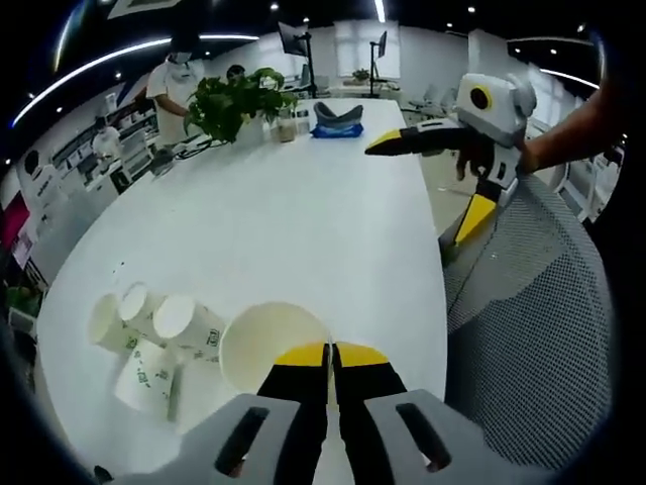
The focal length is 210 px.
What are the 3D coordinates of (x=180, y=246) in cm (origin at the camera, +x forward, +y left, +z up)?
(33.5, 28.0, -0.8)

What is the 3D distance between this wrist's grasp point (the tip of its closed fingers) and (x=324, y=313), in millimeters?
116

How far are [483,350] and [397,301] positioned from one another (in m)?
0.156

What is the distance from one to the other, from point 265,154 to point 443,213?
1.532 metres

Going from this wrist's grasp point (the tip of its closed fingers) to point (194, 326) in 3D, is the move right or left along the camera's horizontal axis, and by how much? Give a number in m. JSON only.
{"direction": "left", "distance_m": 0.112}

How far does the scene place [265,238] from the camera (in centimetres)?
33.1

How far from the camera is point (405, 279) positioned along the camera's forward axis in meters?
0.259

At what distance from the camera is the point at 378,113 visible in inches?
38.83

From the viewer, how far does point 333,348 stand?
110 mm

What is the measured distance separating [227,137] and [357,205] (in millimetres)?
536

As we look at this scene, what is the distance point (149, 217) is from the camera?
428 mm

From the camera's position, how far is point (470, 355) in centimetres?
22.9

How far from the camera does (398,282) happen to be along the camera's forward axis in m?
0.257

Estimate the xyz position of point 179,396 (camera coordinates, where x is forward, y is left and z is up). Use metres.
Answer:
(0.152, 0.173, -0.180)

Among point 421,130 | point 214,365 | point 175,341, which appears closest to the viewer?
point 175,341

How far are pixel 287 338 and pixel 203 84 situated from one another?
0.827 meters

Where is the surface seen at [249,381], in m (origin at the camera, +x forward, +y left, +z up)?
(0.106, 0.049, -0.087)

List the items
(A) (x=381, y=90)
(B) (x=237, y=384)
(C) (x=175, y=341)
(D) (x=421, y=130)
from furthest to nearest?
1. (A) (x=381, y=90)
2. (D) (x=421, y=130)
3. (C) (x=175, y=341)
4. (B) (x=237, y=384)

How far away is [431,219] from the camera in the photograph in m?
0.338

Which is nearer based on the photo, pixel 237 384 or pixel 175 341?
pixel 237 384

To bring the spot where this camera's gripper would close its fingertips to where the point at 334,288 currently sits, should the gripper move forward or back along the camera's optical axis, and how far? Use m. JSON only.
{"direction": "forward", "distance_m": 0.135}

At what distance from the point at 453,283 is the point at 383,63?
5.441 meters

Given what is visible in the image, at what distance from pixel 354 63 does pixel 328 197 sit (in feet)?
17.521

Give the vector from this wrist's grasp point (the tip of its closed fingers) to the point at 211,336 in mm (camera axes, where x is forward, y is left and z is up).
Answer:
(40, 107, -39)

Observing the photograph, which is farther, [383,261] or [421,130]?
[383,261]

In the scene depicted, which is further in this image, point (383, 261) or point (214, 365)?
point (383, 261)

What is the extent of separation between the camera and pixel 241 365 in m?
0.113
